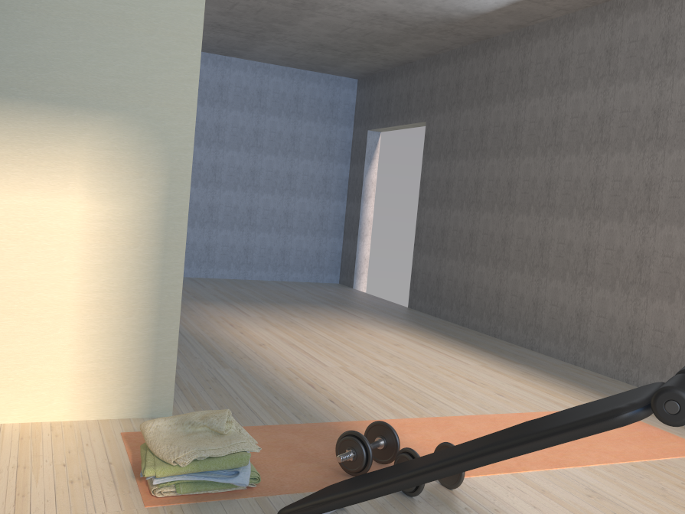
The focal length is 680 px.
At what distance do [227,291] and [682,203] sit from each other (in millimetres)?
4660

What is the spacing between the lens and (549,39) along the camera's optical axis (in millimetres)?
5662

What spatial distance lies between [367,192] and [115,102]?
6.03m

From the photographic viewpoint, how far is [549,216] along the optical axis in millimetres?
5562

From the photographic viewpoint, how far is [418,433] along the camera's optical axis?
3.26 meters

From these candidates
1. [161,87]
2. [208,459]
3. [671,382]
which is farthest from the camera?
[161,87]

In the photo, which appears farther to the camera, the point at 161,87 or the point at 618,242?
the point at 618,242

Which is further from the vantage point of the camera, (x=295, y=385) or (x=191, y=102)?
(x=295, y=385)

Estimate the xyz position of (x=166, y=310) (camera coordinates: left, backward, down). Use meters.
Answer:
(0.81, -3.10, 0.25)

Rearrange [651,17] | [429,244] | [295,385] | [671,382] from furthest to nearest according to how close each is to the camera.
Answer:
[429,244], [651,17], [295,385], [671,382]

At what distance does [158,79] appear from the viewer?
2980 millimetres

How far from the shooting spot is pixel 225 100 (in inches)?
329

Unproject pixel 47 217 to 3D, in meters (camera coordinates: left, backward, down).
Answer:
(1.25, -2.85, -0.17)

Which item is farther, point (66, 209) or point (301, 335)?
point (301, 335)

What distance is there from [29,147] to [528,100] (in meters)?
4.33

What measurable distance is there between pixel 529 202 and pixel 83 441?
13.8 ft

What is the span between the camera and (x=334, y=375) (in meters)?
4.21

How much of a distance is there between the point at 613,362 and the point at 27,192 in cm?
399

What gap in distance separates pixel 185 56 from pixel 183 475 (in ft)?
5.87

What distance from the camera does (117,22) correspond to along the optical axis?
2.88 meters

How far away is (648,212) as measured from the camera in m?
4.68

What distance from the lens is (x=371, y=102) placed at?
8.65 meters

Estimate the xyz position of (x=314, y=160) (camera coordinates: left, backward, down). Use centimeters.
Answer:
(37, -893, -128)
